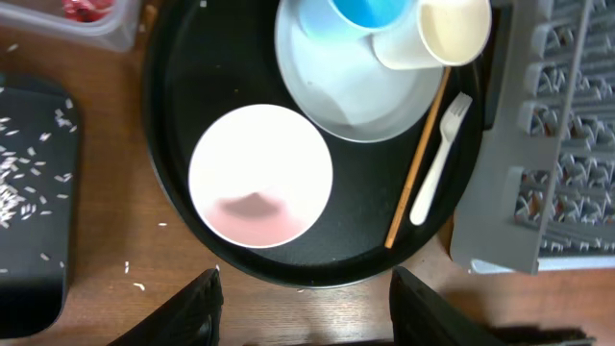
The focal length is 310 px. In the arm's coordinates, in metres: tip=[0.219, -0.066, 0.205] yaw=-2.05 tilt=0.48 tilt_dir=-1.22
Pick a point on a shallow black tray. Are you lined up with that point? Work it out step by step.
Shallow black tray: at (212, 72)
Where the gripper would land: (231, 185)
Offset right in the image: about -0.015 m
Offset up in the image: about 0.103 m
Image right, in the arm's axes = (cos(yaw), sin(yaw)) = (cos(-2.05), sin(-2.05)) = (-0.461, -0.887)
Image up, in the arm's axes = (-sin(yaw), cos(yaw)) = (0.887, -0.461)
Move = offset right * image right + offset up * image up = -0.015 * (-0.461, -0.887) + 0.103 * (0.887, -0.461) = (0.098, -0.034) m
Target = tip + move = (0.219, -0.066) + (0.098, -0.034) = (0.317, -0.100) m
Length of the move = sqrt(0.098^2 + (-0.034)^2) = 0.104 m
Lined up (within 0.02 m)? 0.104 >= 0.02, so no
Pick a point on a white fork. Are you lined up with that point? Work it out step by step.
White fork: at (454, 116)
Where the gripper would land: (231, 185)
Offset right in the image: about 0.256 m
Offset up in the image: about 0.072 m
Image right, in the arm's axes = (cos(yaw), sin(yaw)) = (cos(-2.05), sin(-2.05)) = (-0.461, -0.887)
Image up, in the arm's axes = (-sin(yaw), cos(yaw)) = (0.887, -0.461)
Move = offset right * image right + offset up * image up = 0.256 * (-0.461, -0.887) + 0.072 * (0.887, -0.461) = (-0.054, -0.260) m
Target = tip + move = (0.219, -0.066) + (-0.054, -0.260) = (0.165, -0.326) m
Length of the move = sqrt((-0.054)^2 + (-0.260)^2) = 0.266 m
Lined up (within 0.02 m)? 0.266 >= 0.02, so no
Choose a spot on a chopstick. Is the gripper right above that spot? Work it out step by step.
Chopstick: at (432, 115)
Where the gripper would land: (231, 185)
Offset right in the image: about 0.227 m
Offset up in the image: about 0.073 m
Image right, in the arm's axes = (cos(yaw), sin(yaw)) = (cos(-2.05), sin(-2.05)) = (-0.461, -0.887)
Image up, in the arm's axes = (-sin(yaw), cos(yaw)) = (0.887, -0.461)
Move = offset right * image right + offset up * image up = 0.227 * (-0.461, -0.887) + 0.073 * (0.887, -0.461) = (-0.040, -0.235) m
Target = tip + move = (0.219, -0.066) + (-0.040, -0.235) = (0.179, -0.301) m
Length of the move = sqrt((-0.040)^2 + (-0.235)^2) = 0.238 m
Lined up (within 0.02 m)? 0.238 >= 0.02, so no
